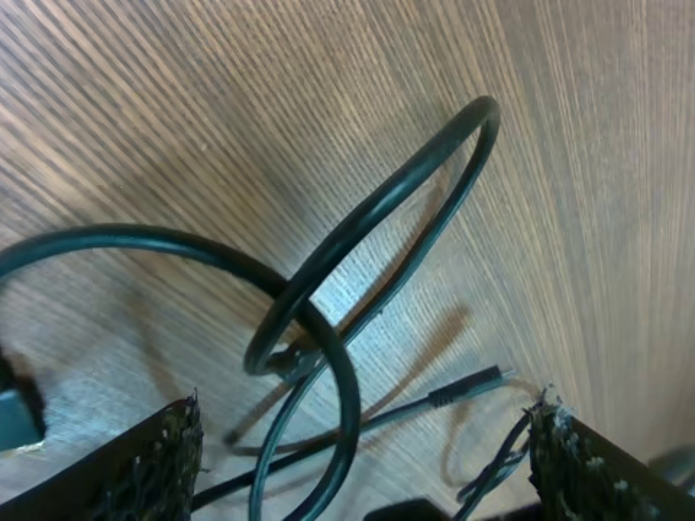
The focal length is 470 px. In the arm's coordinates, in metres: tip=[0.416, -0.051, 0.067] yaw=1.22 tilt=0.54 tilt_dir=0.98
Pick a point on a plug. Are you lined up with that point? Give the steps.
Plug: at (5, 413)
Where the gripper would land: (246, 248)
Gap right in the picture ≈ -0.078 m
Gap up in the picture ≈ -0.031 m
Picture right, in the arm's axes = (cos(yaw), sin(yaw)) = (cos(1.22), sin(1.22)) = (0.344, 0.939)
Picture up, in the arm's axes = (-sin(yaw), cos(yaw)) = (-0.939, 0.344)
Move = gap right × picture right + gap up × picture up = -0.078 × (0.344, 0.939) + (-0.031) × (-0.939, 0.344) = (0.002, -0.084) m
Goal = tip + move = (0.416, -0.051) + (0.002, -0.084) = (0.418, -0.135) m
Length of the move = √(0.002² + (-0.084)²) = 0.084 m
Lined up (within 0.02 m)? 0.084 ≥ 0.02, so no
